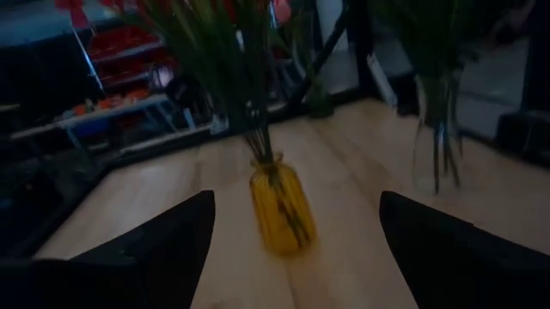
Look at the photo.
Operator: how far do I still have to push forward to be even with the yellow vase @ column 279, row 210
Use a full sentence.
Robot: Looking down the gripper's axis, the fingertips are behind the yellow vase @ column 279, row 210 by 17.0 cm.
